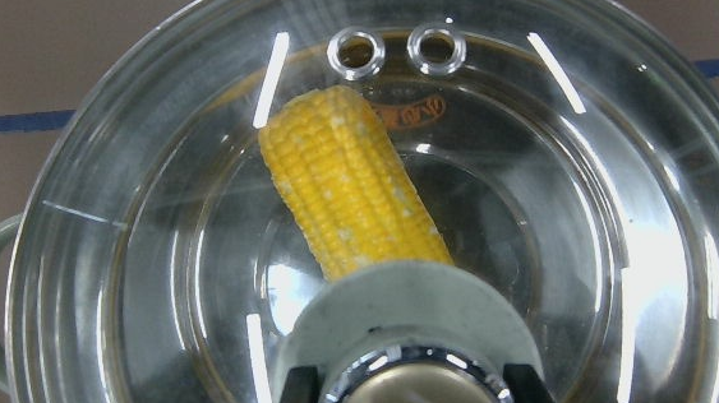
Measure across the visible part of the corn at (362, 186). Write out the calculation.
True span: about 4.7 cm
Edge pixels: (297, 220), (402, 166)
Span in the image = sqrt((402 - 297)^2 + (220 - 166)^2) = 118 px
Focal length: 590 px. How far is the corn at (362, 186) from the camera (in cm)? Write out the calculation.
Distance from the camera = focal length * true span / span in the image = 590 * 4.7 / 118 = 23.5 cm
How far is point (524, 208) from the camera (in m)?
0.270
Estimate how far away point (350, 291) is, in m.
0.156
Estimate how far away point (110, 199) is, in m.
0.209
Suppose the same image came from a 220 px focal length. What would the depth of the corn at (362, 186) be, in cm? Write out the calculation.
Distance from the camera = focal length * true span / span in the image = 220 * 4.7 / 118 = 8.8 cm
